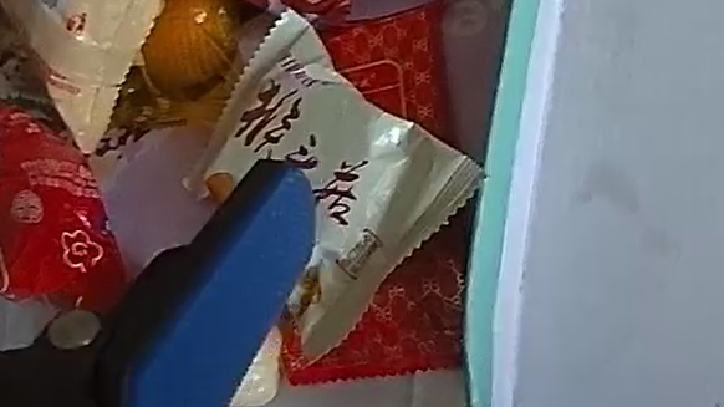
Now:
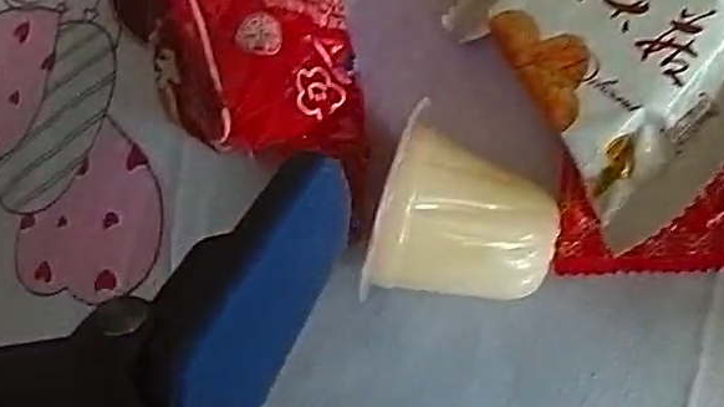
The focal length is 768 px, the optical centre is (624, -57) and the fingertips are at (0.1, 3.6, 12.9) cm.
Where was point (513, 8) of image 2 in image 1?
[220, 170]
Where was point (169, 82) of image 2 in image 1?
out of view
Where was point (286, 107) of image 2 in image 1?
[54, 263]
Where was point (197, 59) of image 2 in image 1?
out of view
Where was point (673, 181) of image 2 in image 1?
[351, 302]
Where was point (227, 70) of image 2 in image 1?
[5, 237]
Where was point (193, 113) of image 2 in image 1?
out of view
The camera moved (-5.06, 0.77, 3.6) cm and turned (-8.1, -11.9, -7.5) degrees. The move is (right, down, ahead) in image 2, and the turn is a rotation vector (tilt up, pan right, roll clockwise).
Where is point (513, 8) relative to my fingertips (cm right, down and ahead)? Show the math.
Match in image 1: (220, 170)
Lens distortion: too large to triangulate
Depth ≈ 17.5 cm
Right of the camera = (x - centre x) * depth / focal length = (513 - 624) * 17.5 / 768 = -2.5 cm
Down from the camera = (y - centre y) * depth / focal length = (8 - (-57)) * 17.5 / 768 = 1.5 cm
From the fingertips = (right, down, depth) - fingertips = (-2.5, 1.5, 17.5) - (0.1, 3.6, 12.9) = (-2.6, -2.1, 4.6) cm
Would closing now pinch that exact spot? no
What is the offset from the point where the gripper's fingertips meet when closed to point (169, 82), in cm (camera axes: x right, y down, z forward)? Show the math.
Match in image 1: out of view, so can't triangulate
Depth ≈ 13.6 cm
Right of the camera ≈ -9.4 cm
Down from the camera ≈ 2.9 cm
From the fingertips = (right, down, depth) - fingertips = (-9.4, 2.9, 13.6) - (0.1, 3.6, 12.9) = (-9.5, -0.7, 0.7) cm
Would closing now pinch that exact spot? no
